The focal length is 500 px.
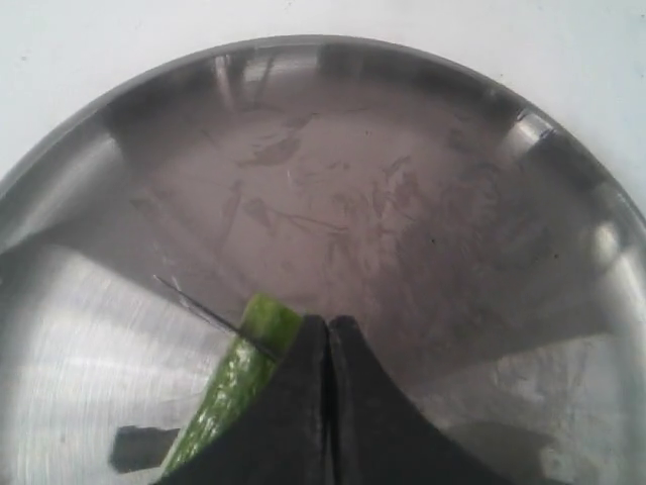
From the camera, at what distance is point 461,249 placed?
19.5 cm

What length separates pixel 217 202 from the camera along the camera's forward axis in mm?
179

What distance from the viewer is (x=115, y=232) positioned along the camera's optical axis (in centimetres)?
16.8

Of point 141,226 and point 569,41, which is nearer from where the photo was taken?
point 141,226

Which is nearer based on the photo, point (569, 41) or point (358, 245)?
point (358, 245)

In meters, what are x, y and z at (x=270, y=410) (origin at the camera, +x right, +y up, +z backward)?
(-0.008, -0.029, -0.077)

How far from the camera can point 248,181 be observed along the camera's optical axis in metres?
0.184

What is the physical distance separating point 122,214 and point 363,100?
10.1 centimetres

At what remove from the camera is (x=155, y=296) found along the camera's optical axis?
165mm

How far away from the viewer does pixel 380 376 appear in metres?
0.088

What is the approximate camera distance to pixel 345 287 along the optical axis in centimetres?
18.0

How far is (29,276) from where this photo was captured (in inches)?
6.20

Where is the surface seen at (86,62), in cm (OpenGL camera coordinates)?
(-8.6, 5.8, -18.4)

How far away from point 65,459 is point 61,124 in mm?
107

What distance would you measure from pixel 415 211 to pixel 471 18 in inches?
4.04

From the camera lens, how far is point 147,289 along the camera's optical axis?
0.543 ft

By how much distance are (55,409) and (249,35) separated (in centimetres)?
15.0

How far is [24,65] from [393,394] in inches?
6.83

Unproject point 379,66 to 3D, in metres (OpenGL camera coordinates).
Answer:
(0.023, 0.061, -0.199)

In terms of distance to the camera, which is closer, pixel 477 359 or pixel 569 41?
pixel 477 359

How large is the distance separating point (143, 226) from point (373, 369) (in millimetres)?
110
